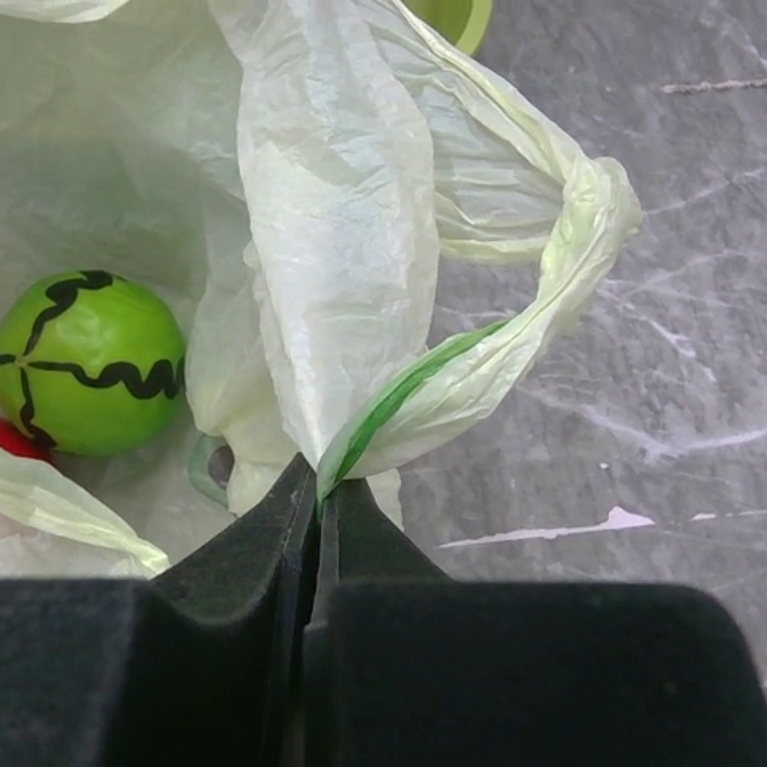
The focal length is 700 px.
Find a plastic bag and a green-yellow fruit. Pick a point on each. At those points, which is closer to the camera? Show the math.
Plastic bag: pixel (253, 152), depth ≈ 15.1 cm
Green-yellow fruit: pixel (88, 342), depth ≈ 27.1 cm
Compare the depths: 15.1 < 27.1
Closer to the camera: plastic bag
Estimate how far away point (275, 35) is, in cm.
16.1
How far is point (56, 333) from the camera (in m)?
0.269
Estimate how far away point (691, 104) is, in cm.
37.1
